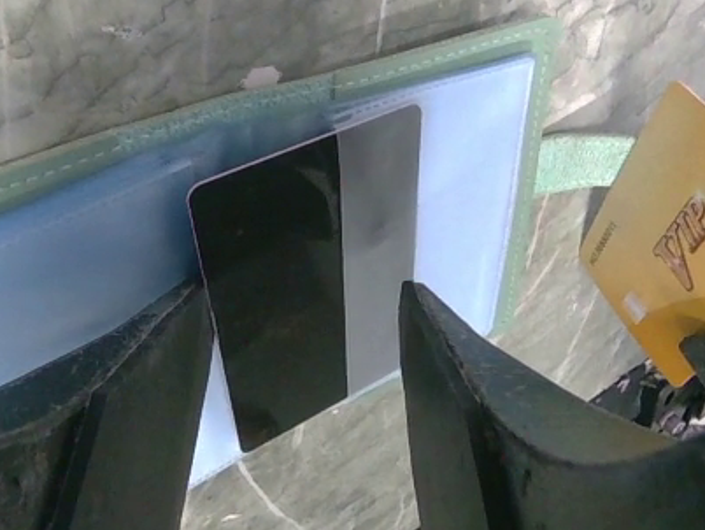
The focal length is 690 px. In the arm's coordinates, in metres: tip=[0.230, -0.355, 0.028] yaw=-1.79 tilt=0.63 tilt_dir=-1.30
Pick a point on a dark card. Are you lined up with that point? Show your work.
Dark card: pixel (299, 278)
Where the gripper would land if lowered vertically: (312, 272)
Error right in the picture ≈ -0.004 m
Error up in the picture ≈ -0.001 m
Picture right, in the arm's axes = (cos(yaw), sin(yaw)) = (cos(-1.79), sin(-1.79)) = (-0.217, -0.976)
Picture up, in the arm's axes = (-sin(yaw), cos(yaw)) = (0.976, -0.217)
Move = error right × picture right + error up × picture up = -0.004 × (-0.217, -0.976) + (-0.001) × (0.976, -0.217) = (0.000, 0.004) m
Target = tip + move = (0.230, -0.355) + (0.000, 0.004) = (0.230, -0.351) m
Length of the move = √(0.000² + 0.004²) = 0.004 m
Lined up (within 0.02 m)? 0.004 < 0.02, so yes
